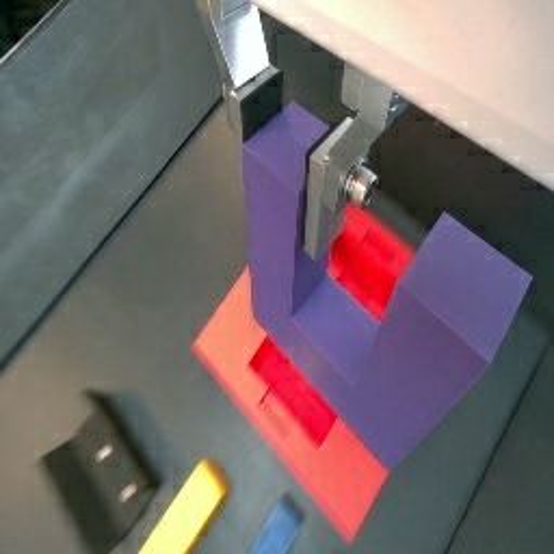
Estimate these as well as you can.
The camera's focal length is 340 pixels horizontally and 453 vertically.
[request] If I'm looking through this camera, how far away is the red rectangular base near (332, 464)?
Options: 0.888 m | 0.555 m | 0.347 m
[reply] 0.347 m
